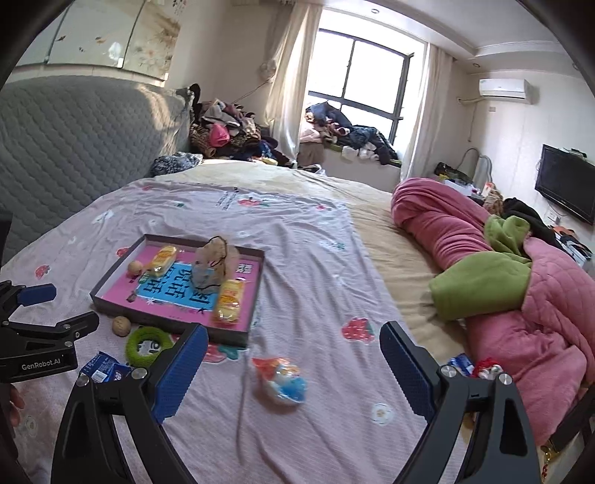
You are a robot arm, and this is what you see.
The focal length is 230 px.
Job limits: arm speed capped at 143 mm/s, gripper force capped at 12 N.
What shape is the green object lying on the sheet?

A round ring

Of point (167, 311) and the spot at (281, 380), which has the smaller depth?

I'd say the spot at (281, 380).

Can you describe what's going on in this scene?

Black robot grippers with blue pads reach over a bed covered with a pale patterned sheet, where a tray and several small items are laid out. Clothes are heaped near the window, and a pink quilt is bunched up on the right. A wall-mounted screen and an air conditioner are also in view.

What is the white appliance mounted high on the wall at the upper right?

It is an air conditioner.

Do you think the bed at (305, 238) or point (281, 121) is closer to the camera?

The bed at (305, 238).

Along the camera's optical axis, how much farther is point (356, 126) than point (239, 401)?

It's 246.3 centimetres deeper.

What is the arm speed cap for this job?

143 mm/s

